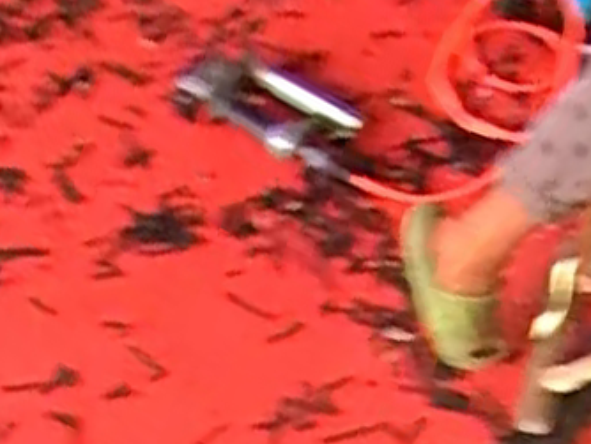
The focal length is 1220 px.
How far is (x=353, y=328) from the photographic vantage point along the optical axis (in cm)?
155.3

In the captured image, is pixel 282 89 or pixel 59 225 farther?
pixel 282 89

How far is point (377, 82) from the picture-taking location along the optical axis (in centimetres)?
194.7

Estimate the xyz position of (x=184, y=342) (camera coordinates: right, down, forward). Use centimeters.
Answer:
(-14.5, 15.8, 160.0)

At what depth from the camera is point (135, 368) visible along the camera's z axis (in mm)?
1521

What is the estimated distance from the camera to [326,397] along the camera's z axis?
5.005ft

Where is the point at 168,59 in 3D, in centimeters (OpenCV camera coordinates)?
(-19.5, -25.0, 191.3)

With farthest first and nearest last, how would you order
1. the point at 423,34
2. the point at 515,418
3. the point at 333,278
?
the point at 423,34
the point at 333,278
the point at 515,418

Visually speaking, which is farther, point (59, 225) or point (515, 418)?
point (59, 225)

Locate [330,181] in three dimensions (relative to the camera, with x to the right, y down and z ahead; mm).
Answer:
(50, -58, 1749)

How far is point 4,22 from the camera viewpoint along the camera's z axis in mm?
2097

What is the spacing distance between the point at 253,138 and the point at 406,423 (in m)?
0.528

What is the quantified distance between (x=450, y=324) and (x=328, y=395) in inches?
7.01

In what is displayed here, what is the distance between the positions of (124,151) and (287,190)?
0.270 metres

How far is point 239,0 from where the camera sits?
2052mm

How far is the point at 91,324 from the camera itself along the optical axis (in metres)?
1.568

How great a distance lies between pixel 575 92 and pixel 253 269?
618mm

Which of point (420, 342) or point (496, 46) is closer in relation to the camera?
point (420, 342)

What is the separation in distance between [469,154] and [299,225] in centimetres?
25.3

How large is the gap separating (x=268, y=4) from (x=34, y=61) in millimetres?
390

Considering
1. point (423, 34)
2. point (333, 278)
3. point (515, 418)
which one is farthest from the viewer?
point (423, 34)

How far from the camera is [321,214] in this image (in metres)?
1.681

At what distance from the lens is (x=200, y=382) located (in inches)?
60.96
